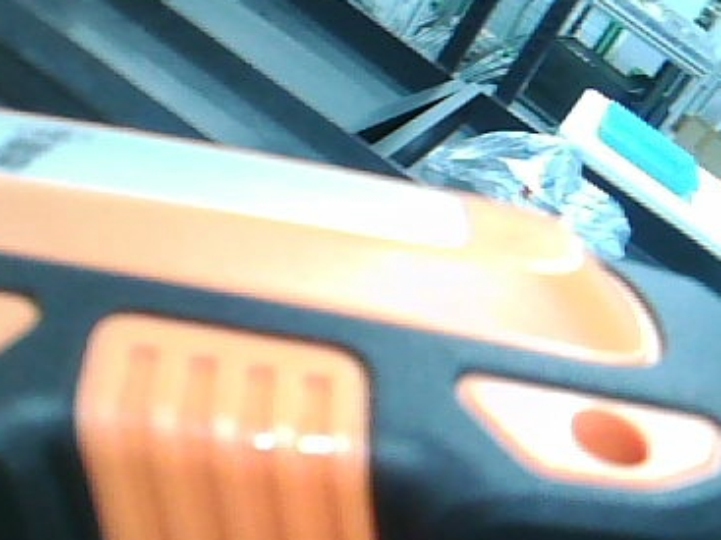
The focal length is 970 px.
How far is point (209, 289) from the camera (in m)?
0.07
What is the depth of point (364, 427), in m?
0.06
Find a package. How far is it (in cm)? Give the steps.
Location: (527, 169)
Edges: (455, 143), (625, 217)
Size in the image = √((625 − 455)² + (217 − 143)²) = 185 px
Real size ≈ 29.0 cm
Distance from the camera = focal length × real size ÷ size in the image = 970 × 29.0 ÷ 185 = 152.1 cm
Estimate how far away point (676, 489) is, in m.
0.06
